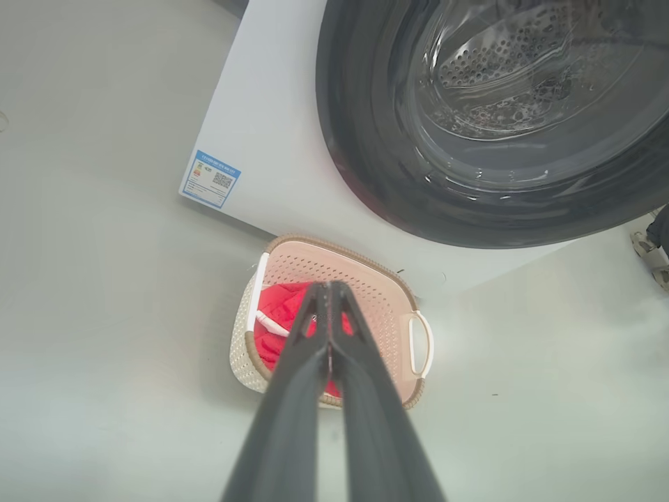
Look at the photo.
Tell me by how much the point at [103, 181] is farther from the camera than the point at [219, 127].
9 centimetres.
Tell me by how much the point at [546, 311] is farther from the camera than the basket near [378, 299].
56 centimetres.
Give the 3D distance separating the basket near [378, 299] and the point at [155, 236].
41 centimetres.
